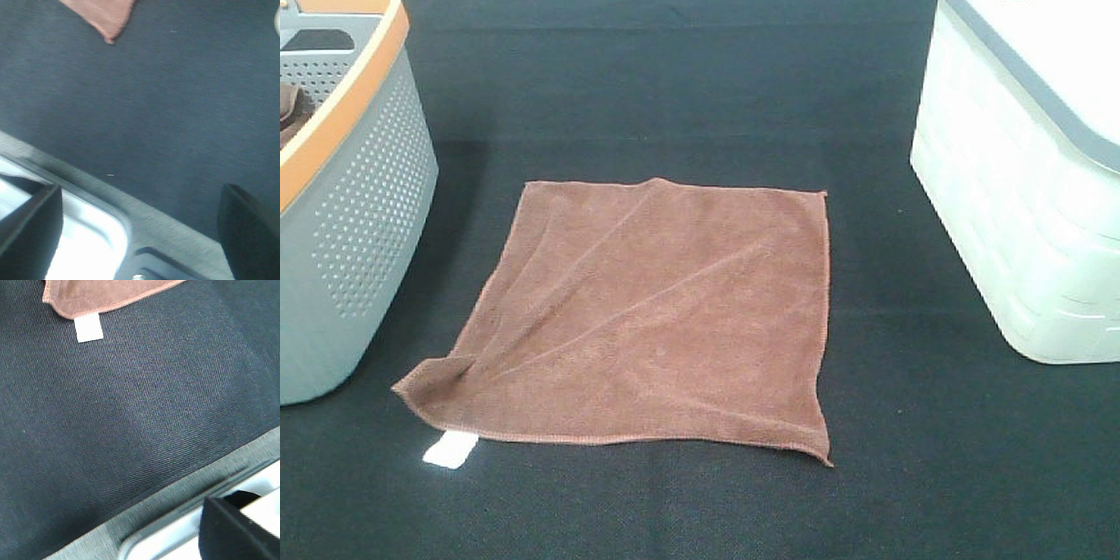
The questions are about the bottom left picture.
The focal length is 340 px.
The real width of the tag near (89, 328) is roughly one inch.
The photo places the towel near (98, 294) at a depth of fourteen inches.
